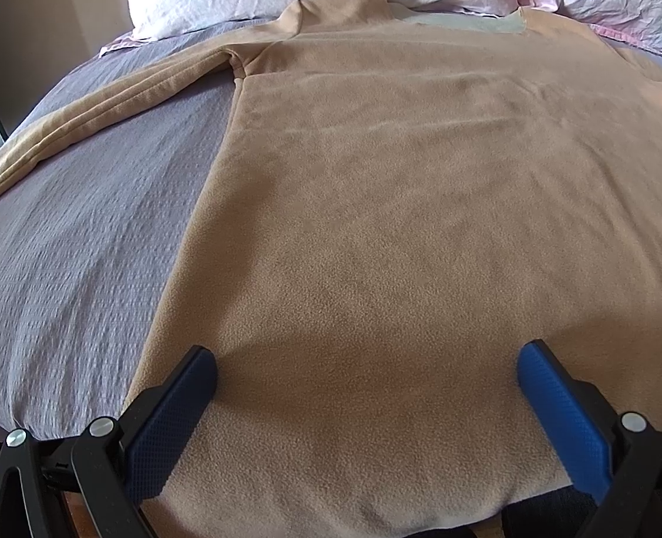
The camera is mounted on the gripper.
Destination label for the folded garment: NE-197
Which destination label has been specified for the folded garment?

NE-197

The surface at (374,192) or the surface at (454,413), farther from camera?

surface at (374,192)

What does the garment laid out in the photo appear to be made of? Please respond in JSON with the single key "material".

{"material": "soft fabric, possibly fleece"}

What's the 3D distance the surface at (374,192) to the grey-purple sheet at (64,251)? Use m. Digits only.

0.164

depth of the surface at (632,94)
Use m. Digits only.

0.197

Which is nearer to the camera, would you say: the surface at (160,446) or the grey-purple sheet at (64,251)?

surface at (160,446)

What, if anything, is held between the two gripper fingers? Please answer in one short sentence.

The gripper fingers are apart and do not appear to be gripping anything between them.

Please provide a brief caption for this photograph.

Tan long-sleeved top laid on a bed

